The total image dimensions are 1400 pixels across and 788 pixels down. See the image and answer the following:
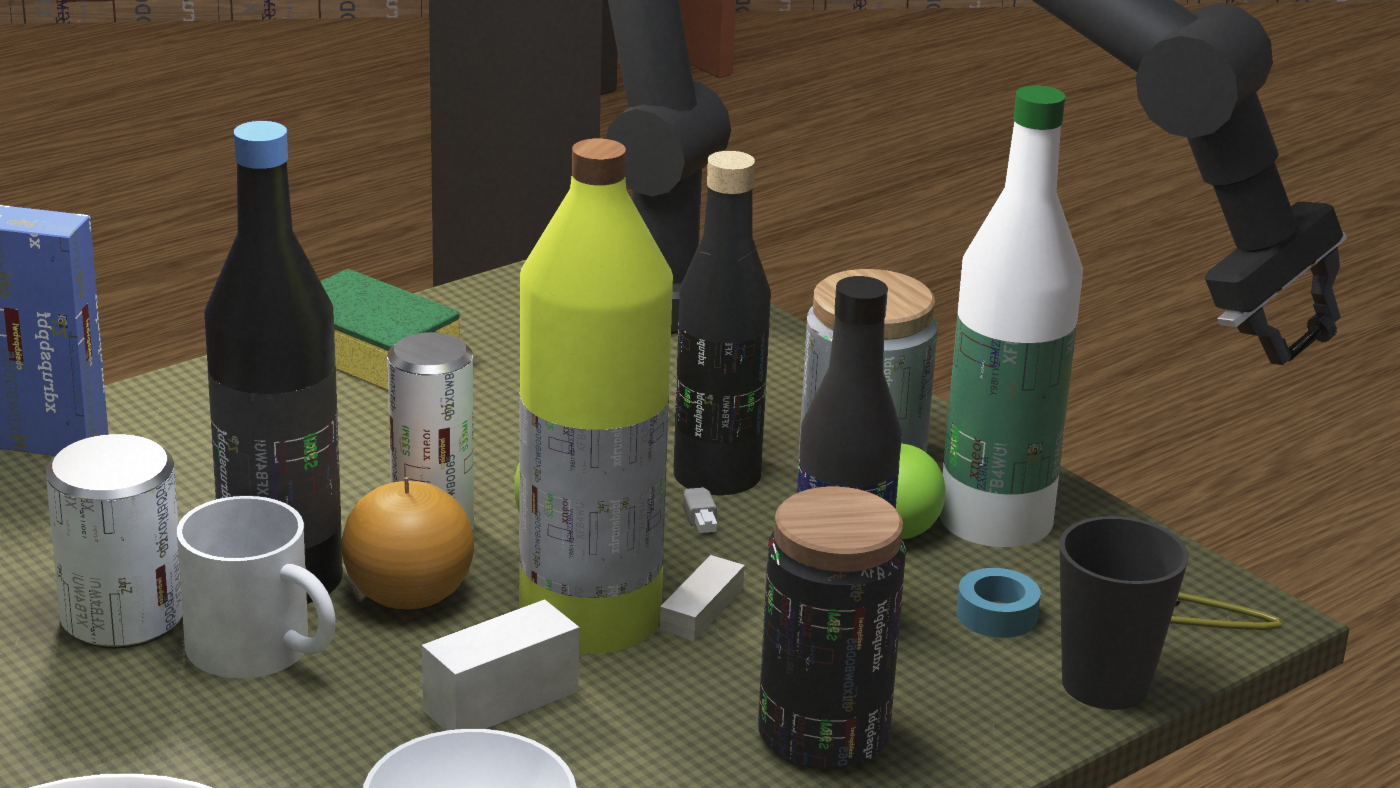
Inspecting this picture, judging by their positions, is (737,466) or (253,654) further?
(737,466)

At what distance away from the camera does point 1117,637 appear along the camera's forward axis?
1.479m

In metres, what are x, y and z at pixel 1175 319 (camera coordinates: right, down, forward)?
(0.719, -0.113, 3.861)

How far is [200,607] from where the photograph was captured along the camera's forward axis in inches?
58.68

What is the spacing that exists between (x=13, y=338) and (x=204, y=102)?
286.3 centimetres

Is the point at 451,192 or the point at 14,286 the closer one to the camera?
the point at 14,286

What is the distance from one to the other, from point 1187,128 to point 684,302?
340 mm

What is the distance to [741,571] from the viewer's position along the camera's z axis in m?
1.603

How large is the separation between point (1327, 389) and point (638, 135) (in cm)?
206.0

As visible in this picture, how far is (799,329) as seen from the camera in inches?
76.25

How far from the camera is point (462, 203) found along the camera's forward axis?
330.2 centimetres

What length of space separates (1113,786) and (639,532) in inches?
56.78

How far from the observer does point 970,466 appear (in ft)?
5.413

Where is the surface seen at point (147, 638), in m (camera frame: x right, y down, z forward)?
(-0.331, 0.146, 1.529)

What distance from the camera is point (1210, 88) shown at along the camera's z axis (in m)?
1.594

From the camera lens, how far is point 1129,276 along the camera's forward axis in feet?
13.088

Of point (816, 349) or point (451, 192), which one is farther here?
point (451, 192)
